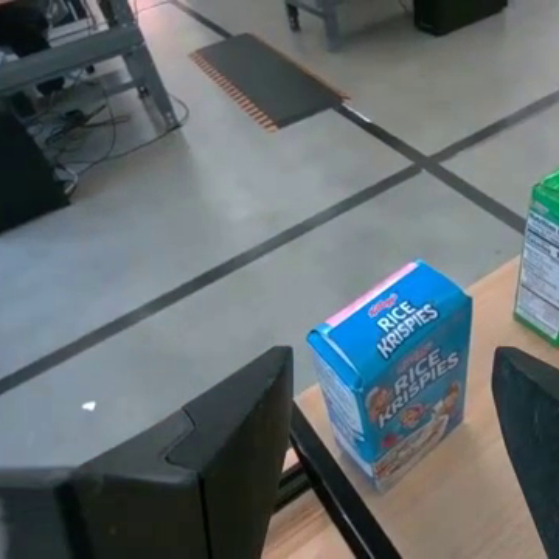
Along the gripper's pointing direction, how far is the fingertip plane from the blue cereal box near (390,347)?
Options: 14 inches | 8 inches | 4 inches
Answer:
4 inches
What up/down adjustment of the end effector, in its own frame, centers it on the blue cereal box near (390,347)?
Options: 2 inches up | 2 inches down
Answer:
2 inches down
